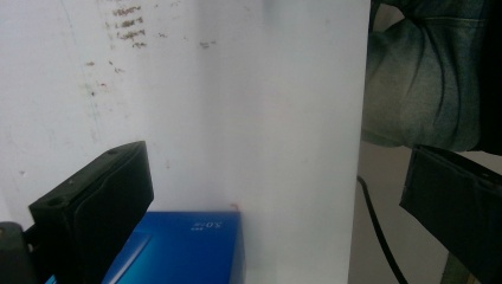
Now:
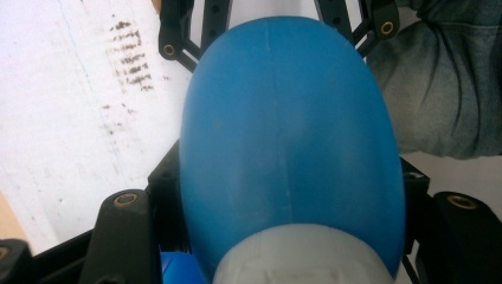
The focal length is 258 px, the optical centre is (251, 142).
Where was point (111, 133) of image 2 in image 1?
[93, 94]
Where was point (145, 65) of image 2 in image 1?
[139, 19]
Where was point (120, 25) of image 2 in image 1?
out of view
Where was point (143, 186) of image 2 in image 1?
hidden
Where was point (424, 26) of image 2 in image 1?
[409, 22]
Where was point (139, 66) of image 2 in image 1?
[133, 20]
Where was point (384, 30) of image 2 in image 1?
moved
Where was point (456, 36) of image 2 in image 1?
[440, 29]
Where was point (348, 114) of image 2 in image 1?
out of view
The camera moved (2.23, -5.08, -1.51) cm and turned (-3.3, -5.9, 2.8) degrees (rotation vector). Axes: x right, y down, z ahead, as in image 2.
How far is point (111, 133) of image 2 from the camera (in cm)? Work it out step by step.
Match in image 1: (93, 94)
Lens distortion: small
Corrected for the turn = (93, 94) rotated by (3.3, 5.9, -2.8) degrees = (124, 88)
Disparity in y = 88 - 133 = -45 px
Pixels from centre = 88 - 142 = -54 px
Depth = (focal length * move down - pixels from centre * move ahead) / disparity = (258 * (-5.08) - (-54) * (-1.51)) / (-45) = (-1310.64 - 81.54) / (-45) = -1392.18 / (-45) = 30.9 cm
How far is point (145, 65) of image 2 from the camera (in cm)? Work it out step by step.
Match in image 1: (139, 19)
Lens distortion: small
Corrected for the turn = (139, 19) rotated by (3.3, 5.9, -2.8) degrees = (161, 11)
Disparity in y = 11 - 65 = -54 px
Pixels from centre = 11 - 142 = -131 px
Depth = (focal length * move down - pixels from centre * move ahead) / disparity = (258 * (-5.08) - (-131) * (-1.51)) / (-54) = (-1310.64 - 197.81) / (-54) = -1508.45 / (-54) = 27.9 cm
